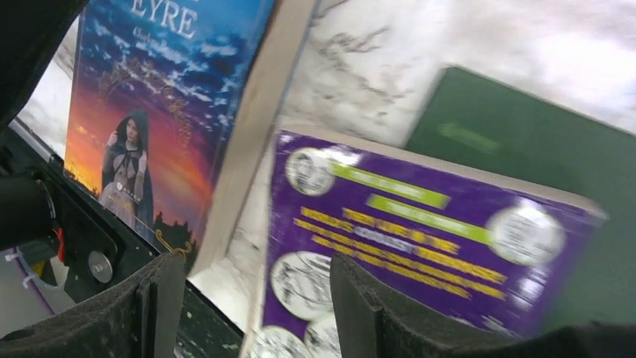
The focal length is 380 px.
Tell the distance of the fingers tips to the green book.
Answer:
11.4 centimeters
